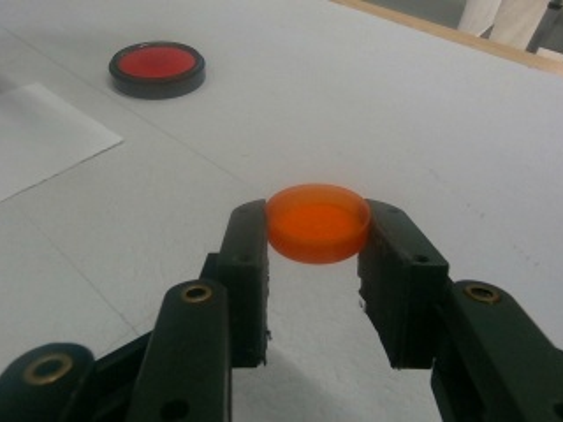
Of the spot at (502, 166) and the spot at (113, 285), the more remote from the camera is the spot at (502, 166).
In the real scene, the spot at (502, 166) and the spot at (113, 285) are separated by 23 cm, point to point.
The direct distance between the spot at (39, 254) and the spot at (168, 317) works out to 14 cm.
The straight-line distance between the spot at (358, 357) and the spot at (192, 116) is 18 cm.
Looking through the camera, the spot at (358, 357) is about 15 cm away.
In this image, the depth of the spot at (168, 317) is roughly 6 cm.
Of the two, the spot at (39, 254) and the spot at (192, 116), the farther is the spot at (192, 116).
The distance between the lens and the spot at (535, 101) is 30 cm.
